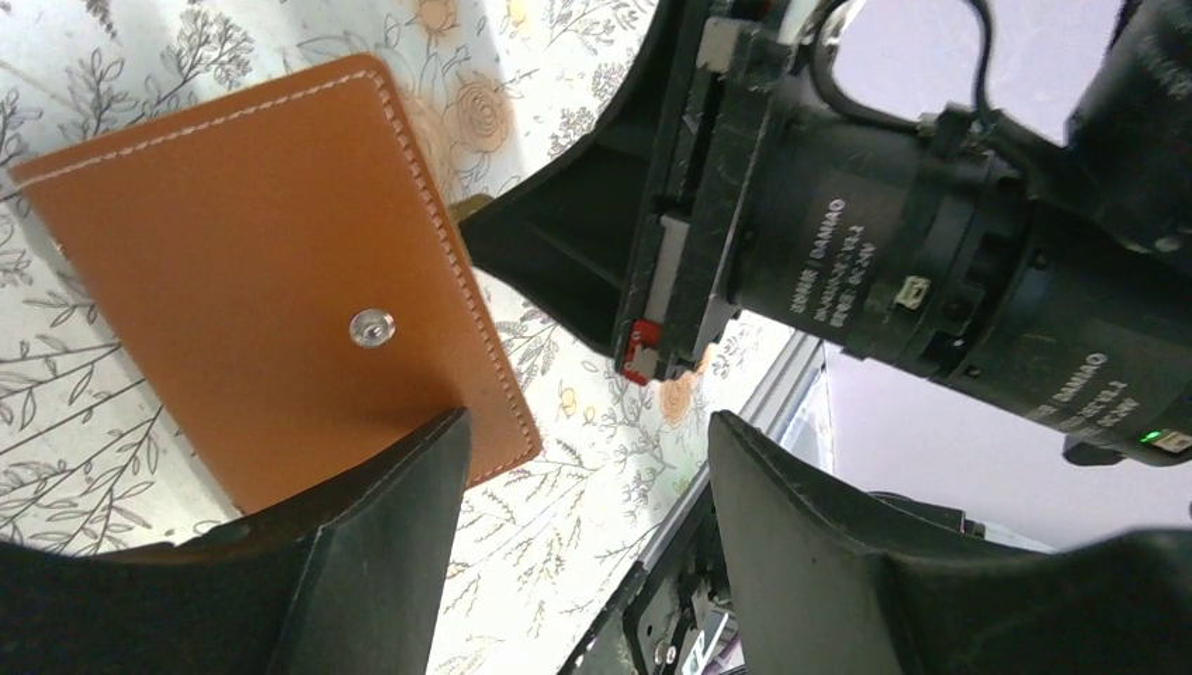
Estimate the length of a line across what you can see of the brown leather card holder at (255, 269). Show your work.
Actual size ~ 7.4 cm
Opposite edges: (140, 368), (461, 239)
Size in the image = sqrt((461 - 140)**2 + (368 - 239)**2) = 346 px
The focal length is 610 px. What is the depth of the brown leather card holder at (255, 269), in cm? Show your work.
Distance from the camera = focal length * actual size / size in the image = 610 * 7.4 / 346 = 13.0 cm
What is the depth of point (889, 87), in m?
0.479
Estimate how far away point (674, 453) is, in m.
0.370
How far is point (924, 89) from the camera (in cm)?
46.8
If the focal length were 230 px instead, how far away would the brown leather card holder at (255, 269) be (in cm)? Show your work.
Distance from the camera = focal length * actual size / size in the image = 230 * 7.4 / 346 = 4.9 cm
